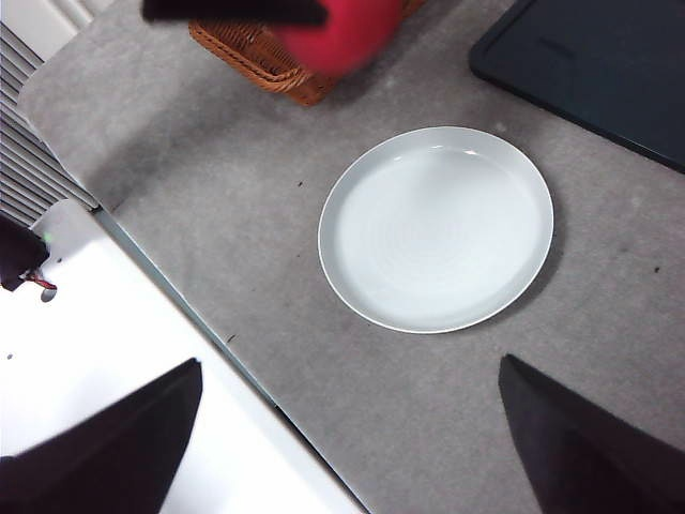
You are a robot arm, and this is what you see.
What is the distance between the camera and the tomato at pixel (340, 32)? The depth is 22.9 cm.
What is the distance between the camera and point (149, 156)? The depth is 54.1 cm.
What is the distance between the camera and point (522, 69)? The depth is 43.6 cm.
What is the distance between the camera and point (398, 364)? The depth is 35.9 cm.
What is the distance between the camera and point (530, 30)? The depth is 45.3 cm.
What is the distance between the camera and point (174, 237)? The depth is 47.9 cm.
